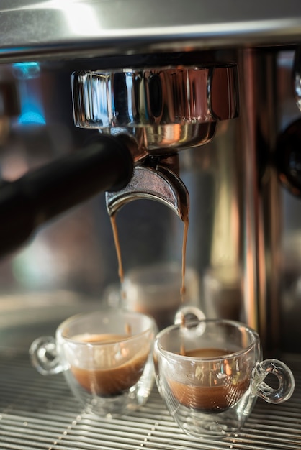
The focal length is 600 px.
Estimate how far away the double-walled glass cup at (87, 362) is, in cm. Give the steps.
Endpoints: (30, 357), (152, 357)
True size ≈ 10.2 cm
Size in pixels = 152 - 30 = 122 px
Distance = focal length × true size / size in pixels = 600 × 10.2 / 122 = 50.2 cm
